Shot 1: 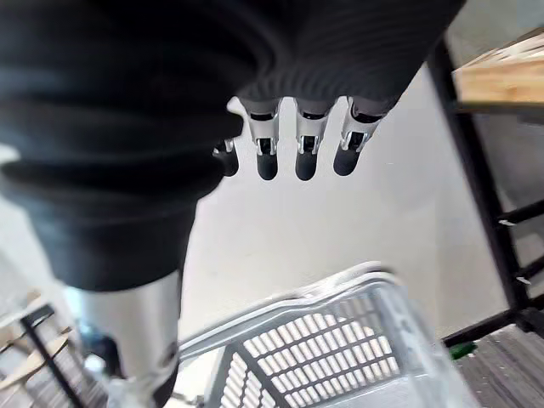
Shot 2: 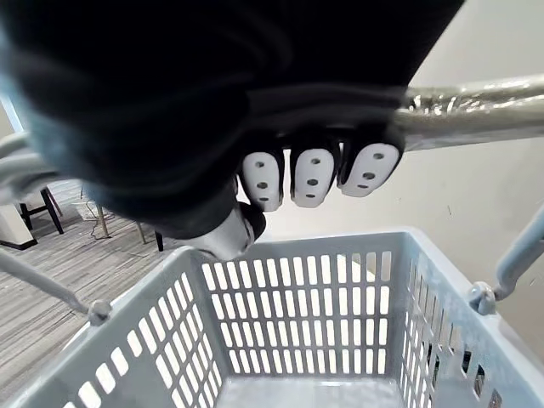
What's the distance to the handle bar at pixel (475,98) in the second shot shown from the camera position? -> 104 mm
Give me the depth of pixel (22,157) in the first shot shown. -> 51 mm
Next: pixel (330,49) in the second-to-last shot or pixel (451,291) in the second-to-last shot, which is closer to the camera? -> Pixel (330,49) in the second-to-last shot
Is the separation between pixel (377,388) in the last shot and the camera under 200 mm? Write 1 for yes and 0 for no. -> 0
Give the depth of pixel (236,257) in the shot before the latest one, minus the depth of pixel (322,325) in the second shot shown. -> 319 mm
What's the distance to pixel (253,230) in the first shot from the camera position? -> 628 mm
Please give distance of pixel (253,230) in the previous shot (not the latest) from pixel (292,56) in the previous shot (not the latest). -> 571 mm
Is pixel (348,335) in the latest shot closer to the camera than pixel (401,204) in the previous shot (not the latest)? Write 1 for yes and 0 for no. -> 1
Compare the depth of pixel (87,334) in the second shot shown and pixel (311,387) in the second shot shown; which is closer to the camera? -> Pixel (87,334) in the second shot shown
